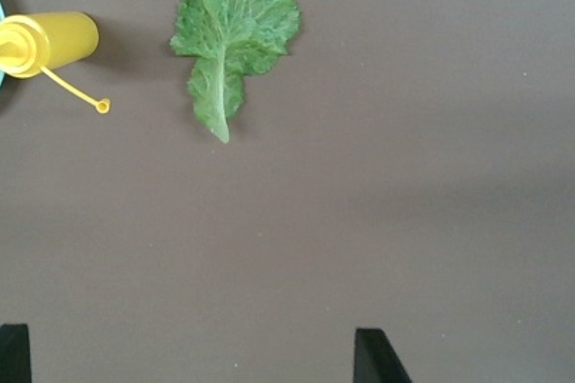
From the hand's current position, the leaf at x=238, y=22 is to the right.
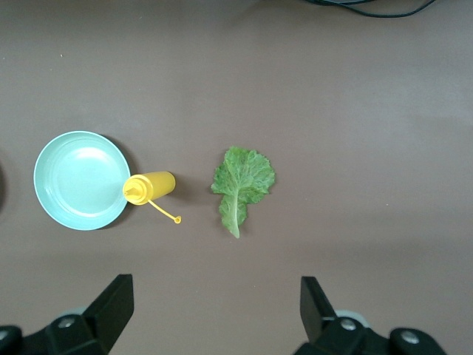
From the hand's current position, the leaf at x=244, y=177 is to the right.
